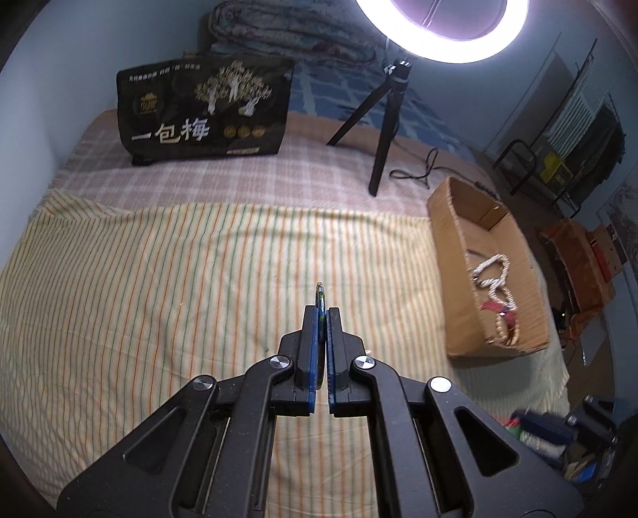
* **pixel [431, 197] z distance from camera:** 348 millimeters
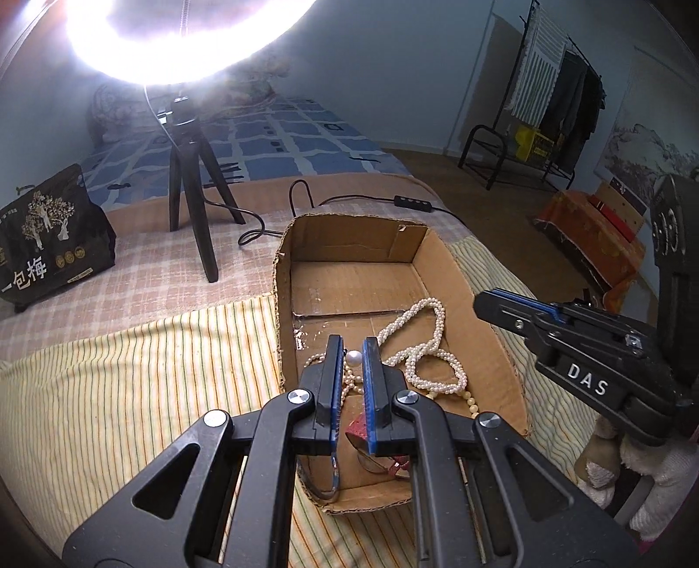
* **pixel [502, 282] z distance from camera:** 343 millimeters
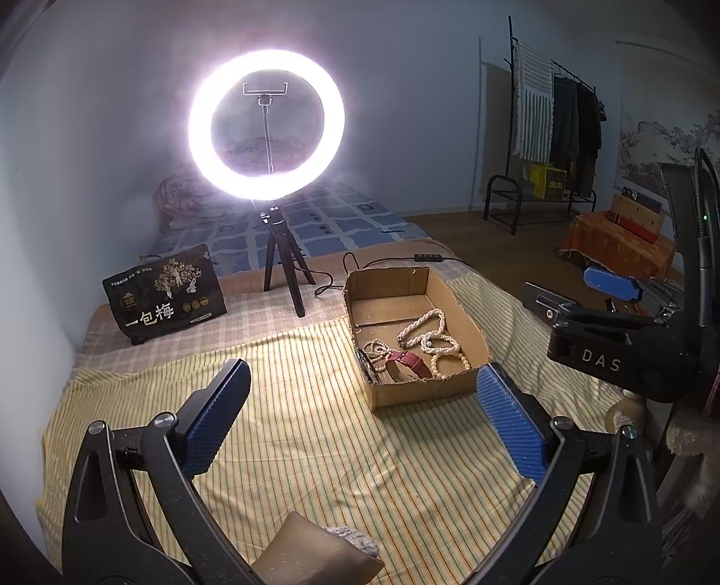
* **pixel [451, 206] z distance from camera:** 2100 millimeters
